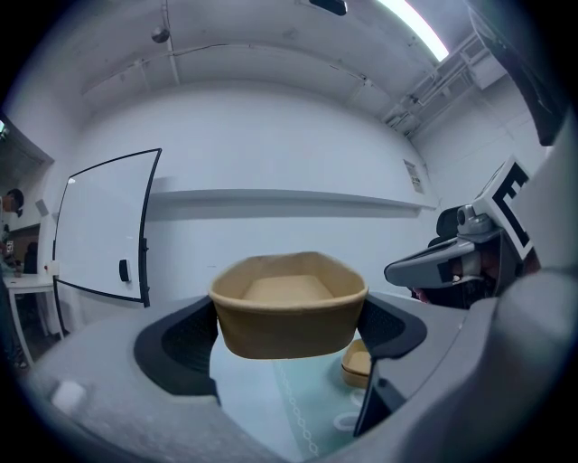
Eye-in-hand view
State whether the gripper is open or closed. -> The gripper is partly open, with its jaws apart on either side of a tan container.
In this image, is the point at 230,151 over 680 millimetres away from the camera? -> Yes.
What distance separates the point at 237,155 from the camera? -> The point at 237,155 sits about 920 millimetres away.
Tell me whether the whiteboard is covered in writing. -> No, the whiteboard looks blank.
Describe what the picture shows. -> A wide-angle view from a gripper shows a tan container between its dark-tipped jaws, with another tan container on a pale green surface below, in a white room with a whiteboard on the left.
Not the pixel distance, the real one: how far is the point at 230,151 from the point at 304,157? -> Straight line: 600 millimetres.
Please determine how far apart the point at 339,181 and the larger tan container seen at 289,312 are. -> It's about 1231 millimetres.
